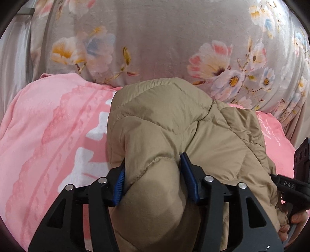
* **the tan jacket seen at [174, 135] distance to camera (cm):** 12.1
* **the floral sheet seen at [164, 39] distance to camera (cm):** 31.1
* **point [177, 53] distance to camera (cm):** 34.4
